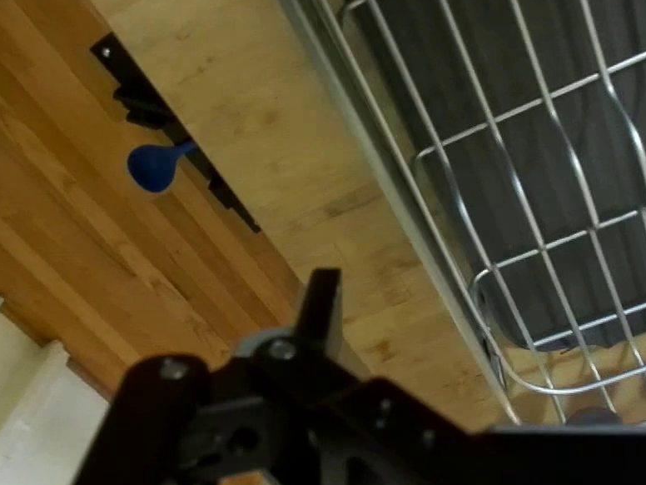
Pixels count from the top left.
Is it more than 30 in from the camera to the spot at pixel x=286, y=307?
yep
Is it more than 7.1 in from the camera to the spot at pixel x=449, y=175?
yep
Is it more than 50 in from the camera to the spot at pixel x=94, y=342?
yep
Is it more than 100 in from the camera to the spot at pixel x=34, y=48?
nope
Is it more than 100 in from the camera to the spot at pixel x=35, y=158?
nope
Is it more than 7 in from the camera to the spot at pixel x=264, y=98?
yep
